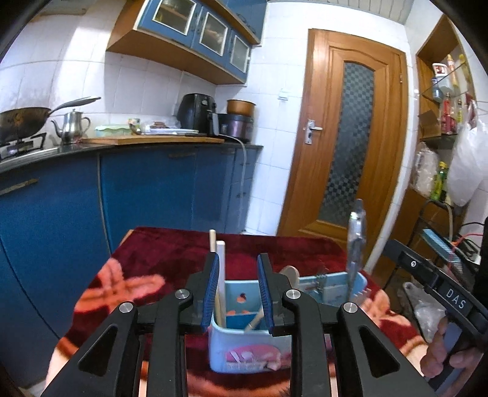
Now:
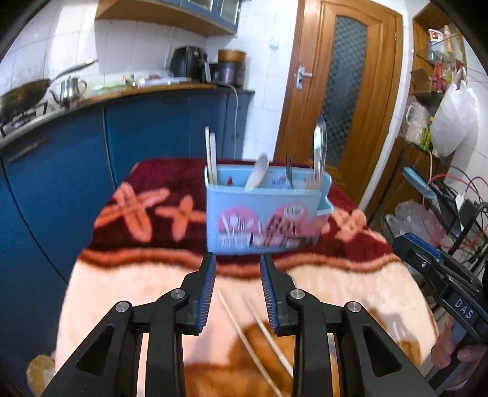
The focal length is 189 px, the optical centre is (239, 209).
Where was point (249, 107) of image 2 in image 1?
[256, 163]
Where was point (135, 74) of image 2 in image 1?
[141, 118]
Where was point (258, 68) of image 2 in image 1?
[267, 122]
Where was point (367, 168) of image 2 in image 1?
[376, 224]
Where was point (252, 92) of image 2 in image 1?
[260, 147]
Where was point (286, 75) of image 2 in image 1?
[295, 130]
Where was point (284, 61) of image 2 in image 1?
[293, 114]
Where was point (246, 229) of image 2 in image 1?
[261, 359]
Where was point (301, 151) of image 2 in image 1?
[309, 212]
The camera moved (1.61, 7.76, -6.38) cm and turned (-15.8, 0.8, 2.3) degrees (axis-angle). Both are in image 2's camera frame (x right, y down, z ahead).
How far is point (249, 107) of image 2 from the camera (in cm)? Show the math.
Same point in image 1: (256, 163)
Lens distortion: too large to triangulate
Depth by eye ~ 143.5 cm
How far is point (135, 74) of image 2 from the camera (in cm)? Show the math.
Same point in image 1: (141, 118)
Lens distortion: too large to triangulate
Depth by eye ~ 83.1 cm
